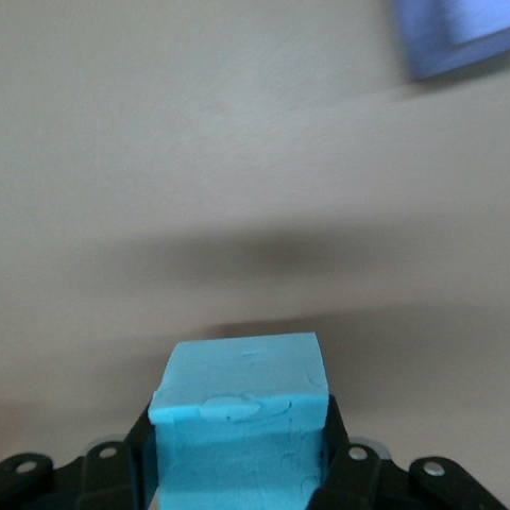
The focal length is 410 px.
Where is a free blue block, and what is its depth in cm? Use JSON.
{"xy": [239, 406], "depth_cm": 12.9}
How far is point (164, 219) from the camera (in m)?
0.222
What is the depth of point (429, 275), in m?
0.228
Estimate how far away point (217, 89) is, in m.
0.210
